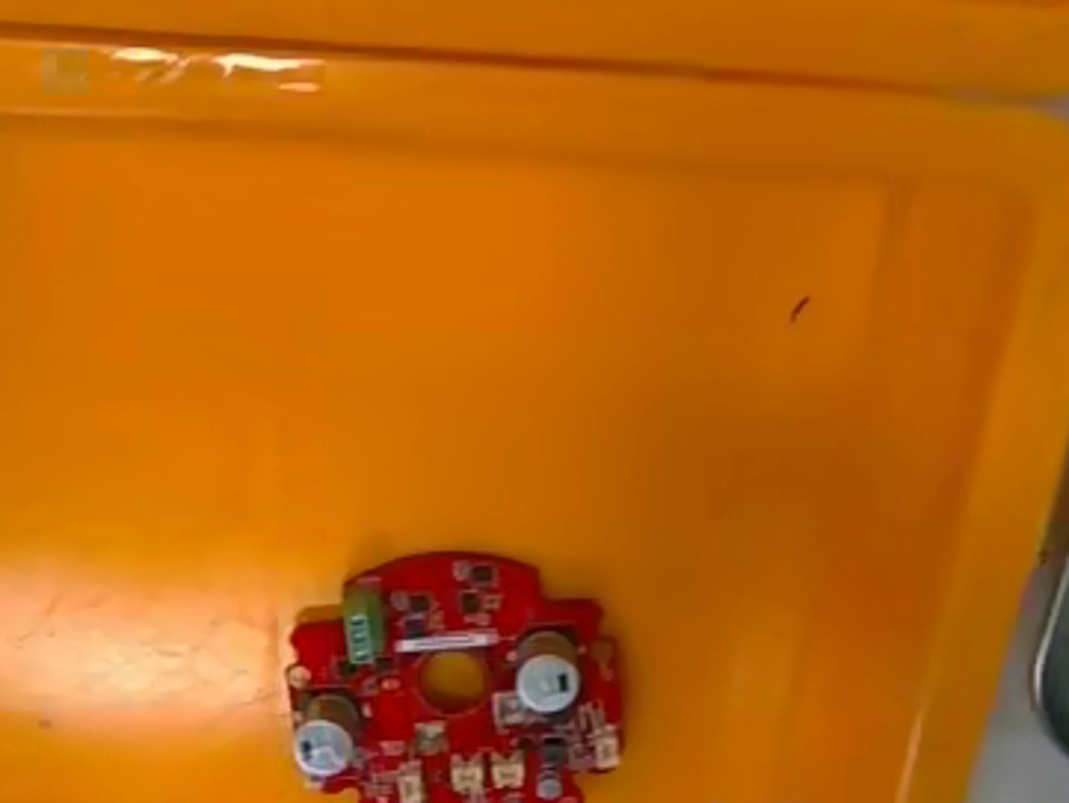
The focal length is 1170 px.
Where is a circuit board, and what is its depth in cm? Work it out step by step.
Position in the image: (460, 703)
Edges: (291, 703), (620, 703)
Apparent span = 620 - 291 = 329 px
Real span ≈ 9.1 cm
Depth = focal length * real span / apparent span = 1170 * 9.1 / 329 = 32.4 cm
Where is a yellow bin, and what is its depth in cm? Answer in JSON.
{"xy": [54, 428], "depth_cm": 30.9}
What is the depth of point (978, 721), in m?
0.25
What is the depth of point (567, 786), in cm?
32.2
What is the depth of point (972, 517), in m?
0.23
